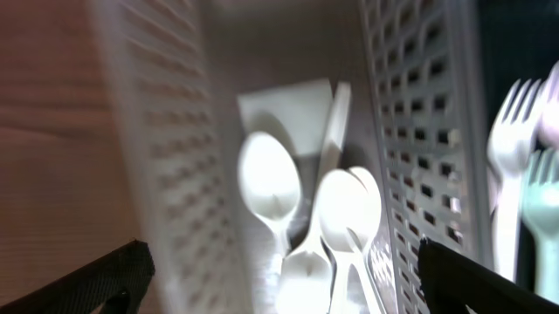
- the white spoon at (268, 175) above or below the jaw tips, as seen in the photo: above
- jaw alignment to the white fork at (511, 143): right by 14.5 cm / up by 0.2 cm
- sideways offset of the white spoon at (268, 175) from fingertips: left by 0.8 cm
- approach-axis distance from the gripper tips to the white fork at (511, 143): 9.2 cm
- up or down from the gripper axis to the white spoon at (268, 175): down
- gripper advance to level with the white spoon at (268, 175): 9.7 cm
